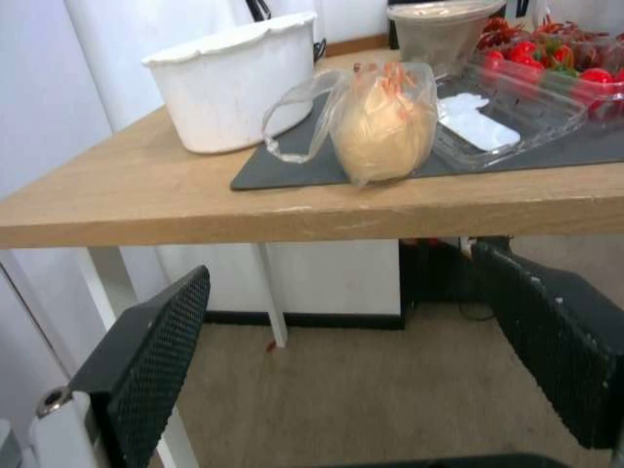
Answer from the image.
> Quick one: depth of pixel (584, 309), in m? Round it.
0.07 m
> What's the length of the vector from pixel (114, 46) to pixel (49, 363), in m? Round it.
0.71 m
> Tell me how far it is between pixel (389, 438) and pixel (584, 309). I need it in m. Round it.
0.86 m
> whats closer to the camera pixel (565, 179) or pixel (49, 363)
pixel (565, 179)
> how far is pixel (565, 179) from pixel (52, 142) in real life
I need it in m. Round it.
1.14 m
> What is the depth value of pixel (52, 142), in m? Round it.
0.88 m
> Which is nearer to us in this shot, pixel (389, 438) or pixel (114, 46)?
pixel (389, 438)
